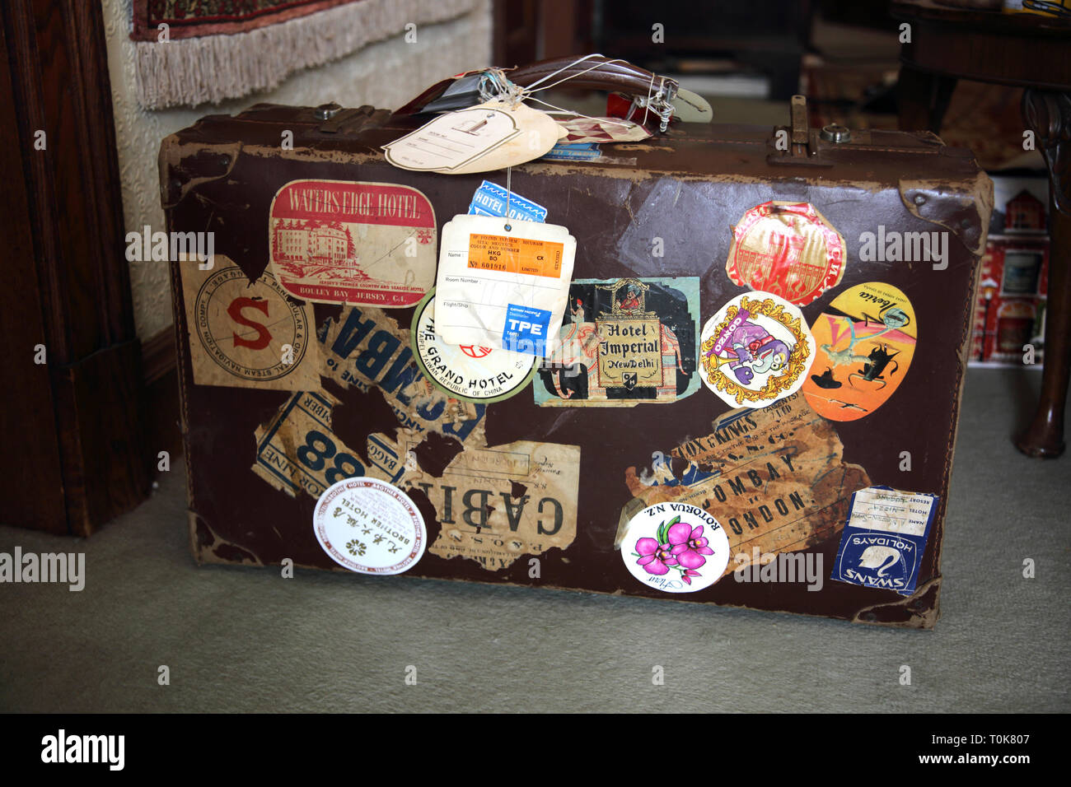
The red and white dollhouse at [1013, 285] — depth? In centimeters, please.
168.5 cm
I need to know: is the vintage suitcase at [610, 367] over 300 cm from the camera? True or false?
false
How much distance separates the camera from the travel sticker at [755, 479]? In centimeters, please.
118.6 cm
